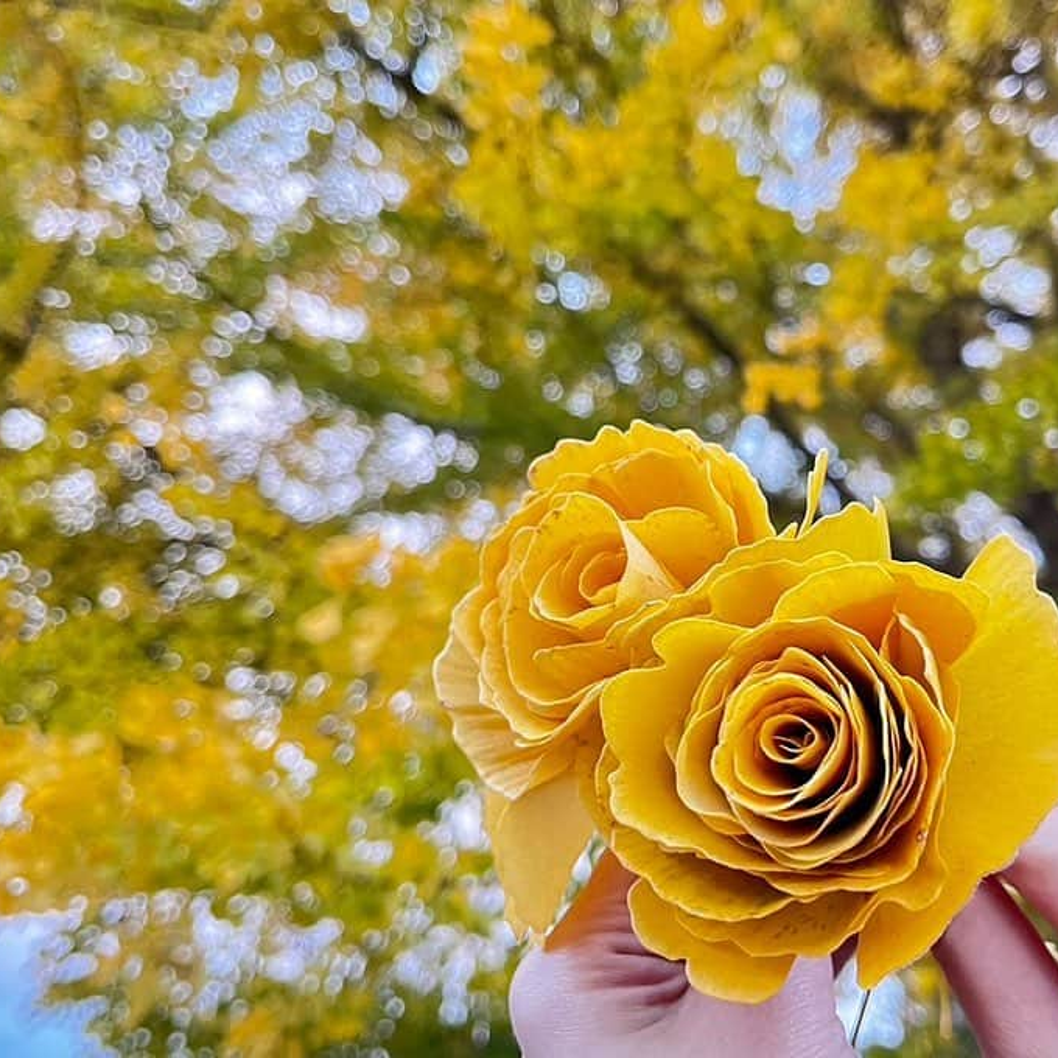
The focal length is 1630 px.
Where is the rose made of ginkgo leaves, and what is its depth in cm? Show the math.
Pixel: (576, 627)
Endpoints: (511, 912), (655, 427)
Size in the image = sqrt((655 - 511)^2 + (912 - 427)^2) = 506 px
Physical size: about 10.5 cm
Distance = focal length * physical size / size in the image = 1630 * 10.5 / 506 = 33.8 cm
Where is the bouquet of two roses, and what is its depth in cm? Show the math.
Pixel: (753, 711)
Endpoints: (455, 618), (1052, 805)
Size in the image = sqrt((1052 - 455)^2 + (805 - 618)^2) = 626 px
Physical size: about 11.9 cm
Distance = focal length * physical size / size in the image = 1630 * 11.9 / 626 = 31.0 cm
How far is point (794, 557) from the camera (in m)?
0.316
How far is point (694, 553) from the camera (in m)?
0.335
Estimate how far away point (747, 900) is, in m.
0.305
